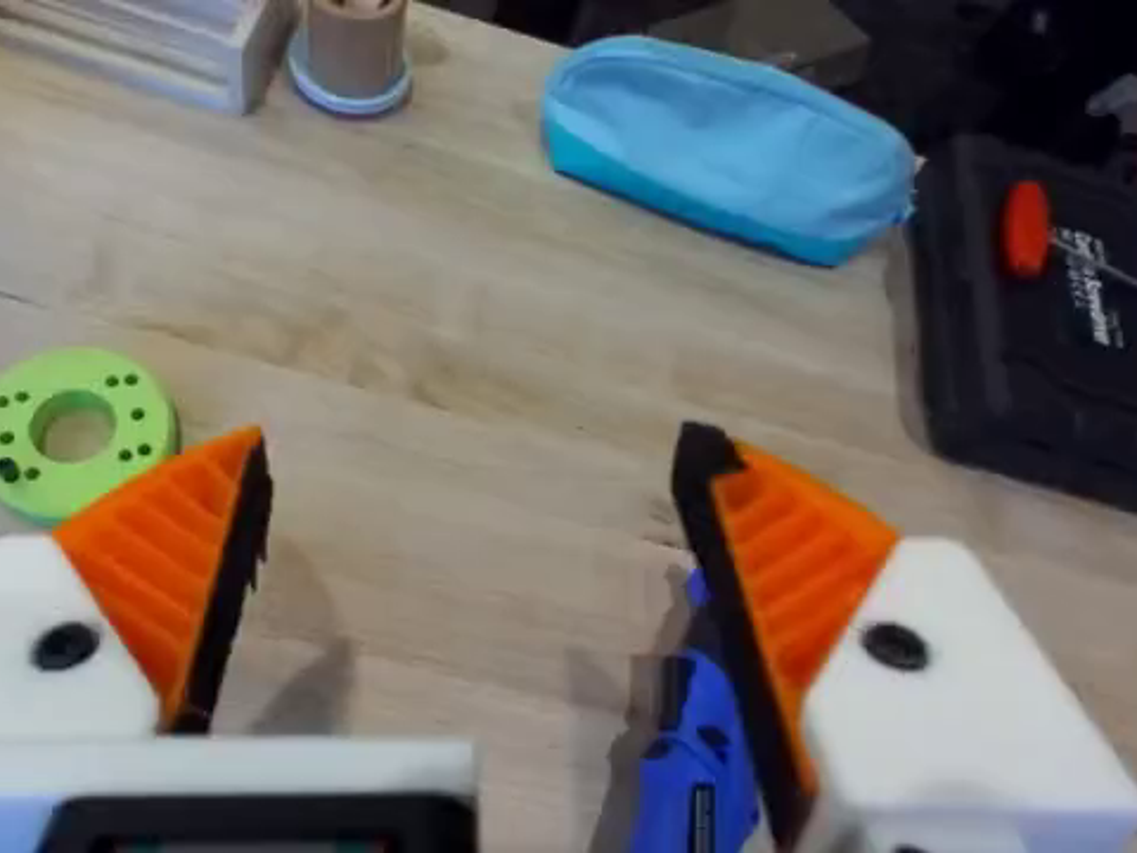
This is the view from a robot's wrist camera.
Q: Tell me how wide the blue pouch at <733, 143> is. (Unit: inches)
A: Around 4.1 in, I'd say.
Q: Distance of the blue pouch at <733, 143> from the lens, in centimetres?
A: The camera is 52.5 cm from the blue pouch at <733, 143>.
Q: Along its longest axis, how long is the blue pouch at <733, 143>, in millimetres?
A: Looks like 241 mm.
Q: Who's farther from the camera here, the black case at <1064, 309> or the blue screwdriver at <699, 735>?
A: Probably the black case.
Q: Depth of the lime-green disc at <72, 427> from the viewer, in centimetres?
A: The camera is 41.9 cm from the lime-green disc at <72, 427>.
